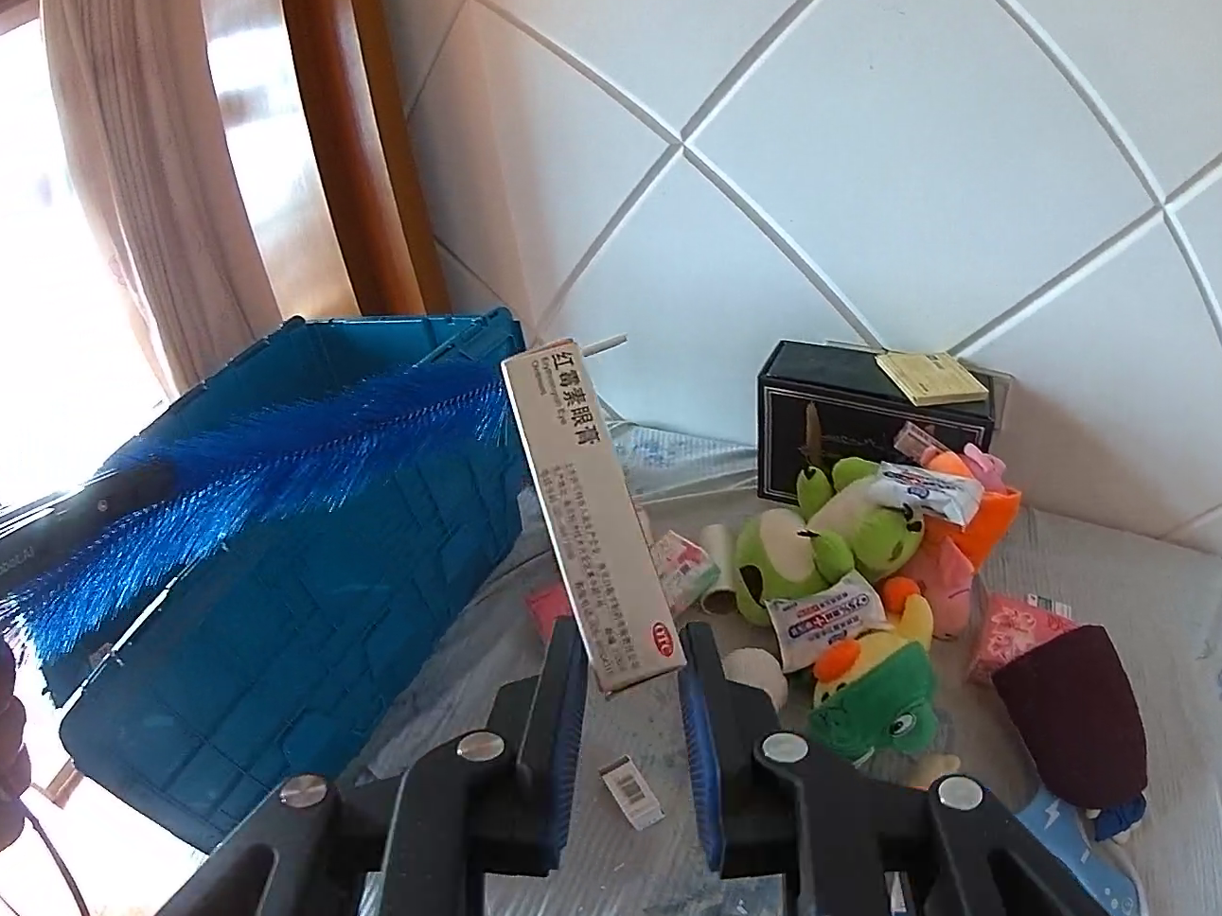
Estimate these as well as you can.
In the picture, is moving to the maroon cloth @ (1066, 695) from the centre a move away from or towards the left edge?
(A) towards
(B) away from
B
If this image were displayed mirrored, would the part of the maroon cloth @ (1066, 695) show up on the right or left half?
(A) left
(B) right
A
